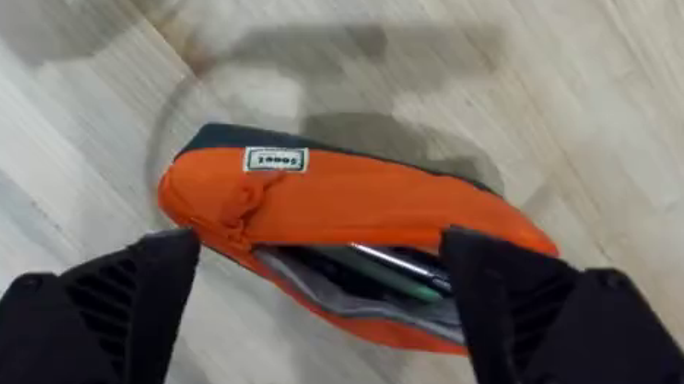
the green pen near (424, 292) to pixel (217, 40) straight line: 8 in
range pixel (382, 18) to pixel (105, 154): 8 in
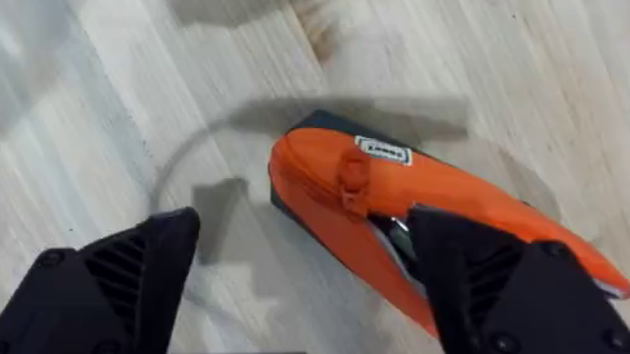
the bag near (435, 186) to pixel (230, 57) straight line: 7 in
range pixel (96, 289) to pixel (519, 126): 12 in
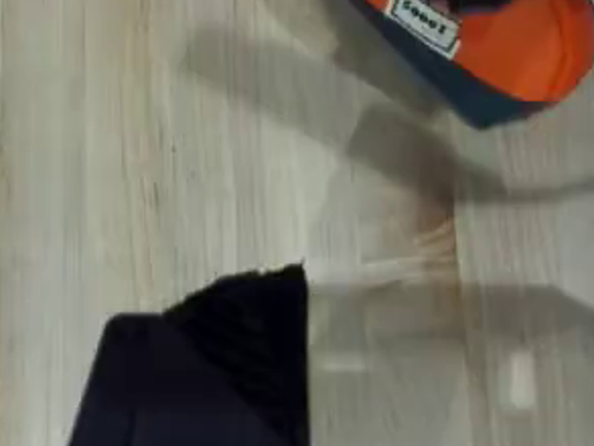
the small white label near (422, 23) to pixel (299, 25) straight line: 3 in
range pixel (355, 246) to pixel (274, 92): 3 in
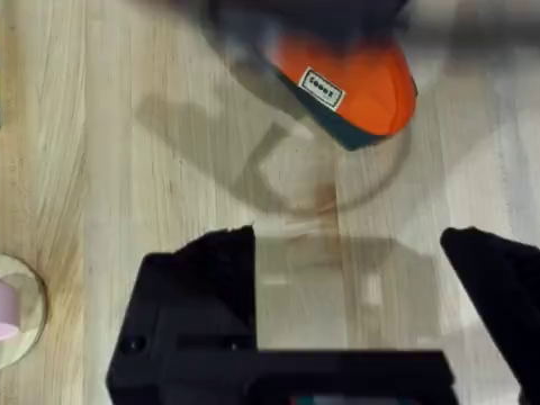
pixel (282, 269) to pixel (502, 82) straight line: 10 in
range pixel (306, 159) to pixel (417, 53): 5 in
